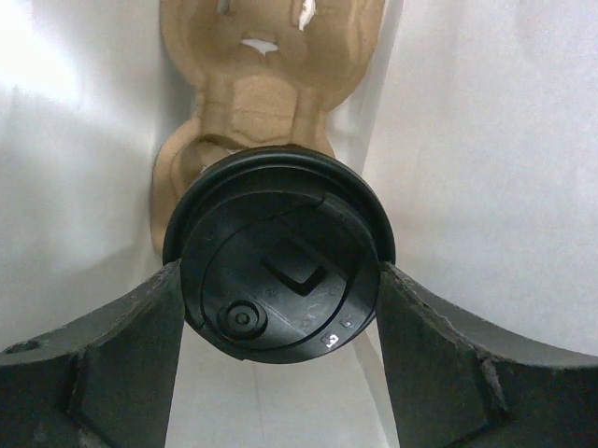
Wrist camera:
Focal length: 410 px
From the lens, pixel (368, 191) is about 5.6 inches away.
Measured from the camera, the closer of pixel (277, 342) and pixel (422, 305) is pixel (422, 305).
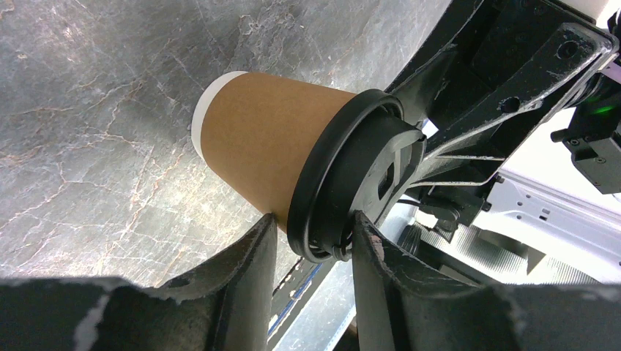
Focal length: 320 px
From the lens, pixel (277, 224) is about 5.7 inches away.
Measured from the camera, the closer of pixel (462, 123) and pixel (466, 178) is pixel (462, 123).
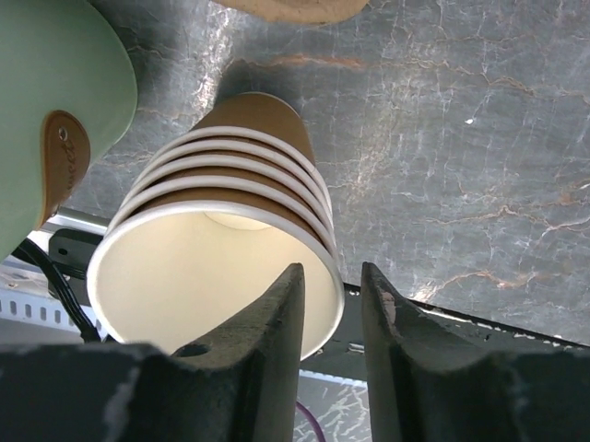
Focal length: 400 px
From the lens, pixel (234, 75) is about 9.4 inches away.
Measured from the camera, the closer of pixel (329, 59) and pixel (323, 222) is pixel (323, 222).
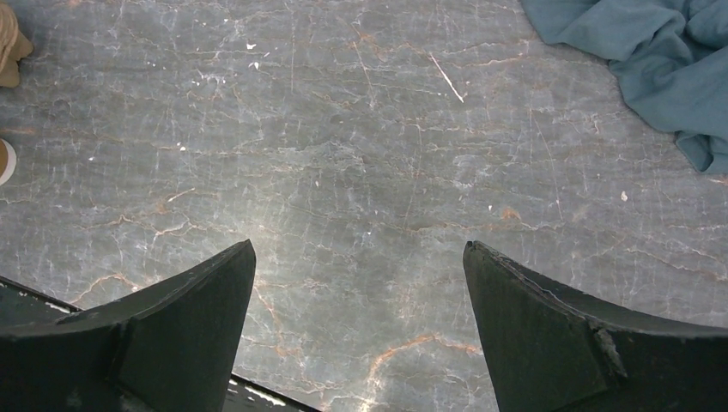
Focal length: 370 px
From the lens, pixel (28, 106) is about 17.3 inches away.
